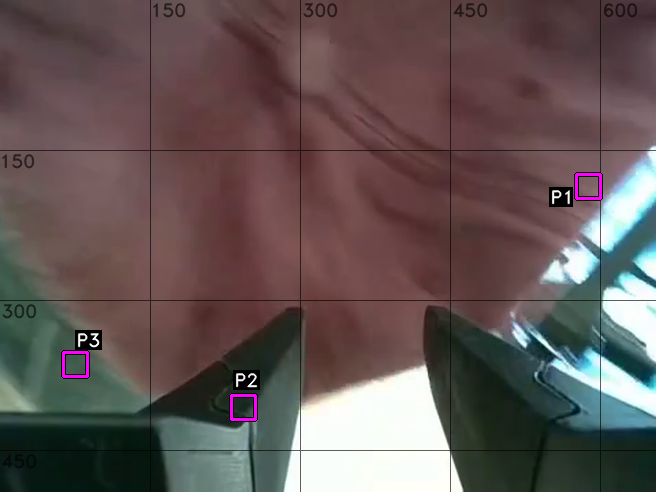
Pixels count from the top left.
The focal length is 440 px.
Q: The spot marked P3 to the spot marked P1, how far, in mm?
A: Close to 228 mm.
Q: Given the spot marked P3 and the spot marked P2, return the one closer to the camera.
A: The spot marked P2, by the look of it.
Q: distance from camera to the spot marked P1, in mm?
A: That's 145 mm.
